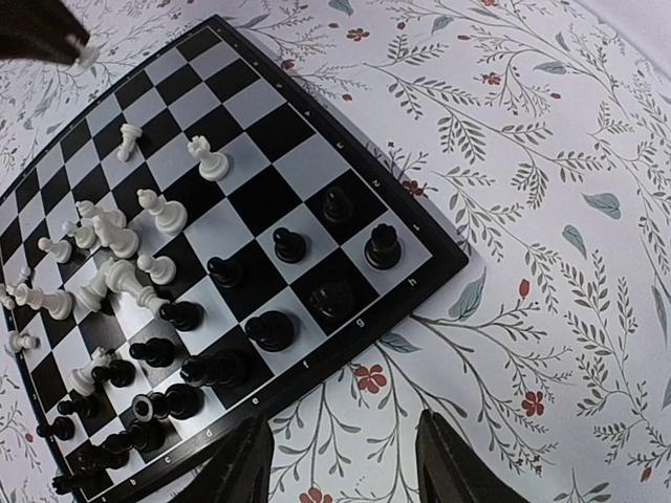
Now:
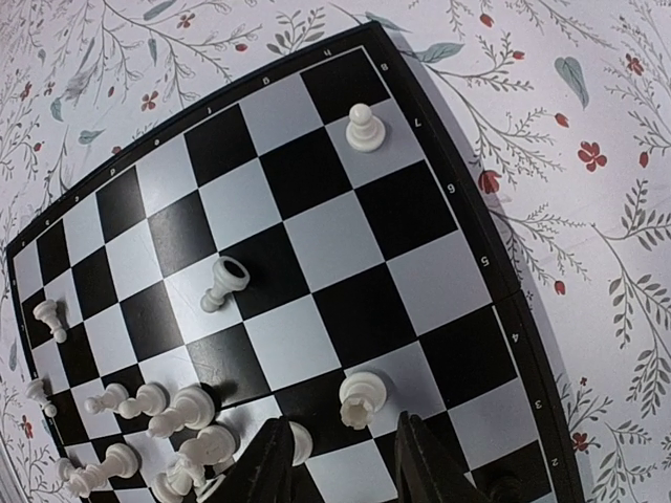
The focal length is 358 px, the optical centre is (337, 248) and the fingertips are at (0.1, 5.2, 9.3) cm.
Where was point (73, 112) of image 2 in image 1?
[41, 120]
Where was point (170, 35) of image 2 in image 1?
[104, 61]
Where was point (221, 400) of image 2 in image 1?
[130, 214]
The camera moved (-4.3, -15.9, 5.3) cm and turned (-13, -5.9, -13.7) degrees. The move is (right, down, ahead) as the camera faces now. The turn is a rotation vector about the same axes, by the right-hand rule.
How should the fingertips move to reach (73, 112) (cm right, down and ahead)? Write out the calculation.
Same point in image 1: (41, 120)
Lens distortion: too large to triangulate
Depth: about 19.6 cm
Right of the camera: about -19.0 cm
Down from the camera: about -9.8 cm
From the fingertips = (right, down, depth) - fingertips = (-19.0, -9.8, 19.6) - (0.1, 5.2, 9.3) = (-19.1, -15.0, 10.3) cm
Between the fingers? no
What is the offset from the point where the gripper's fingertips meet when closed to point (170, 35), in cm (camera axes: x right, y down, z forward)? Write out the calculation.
Same point in image 1: (104, 61)
Lens distortion: too large to triangulate
Depth: about 18.9 cm
Right of the camera: about -11.0 cm
Down from the camera: about -14.1 cm
From the fingertips = (right, down, depth) - fingertips = (-11.0, -14.1, 18.9) - (0.1, 5.2, 9.3) = (-11.1, -19.3, 9.6) cm
Between the fingers? no
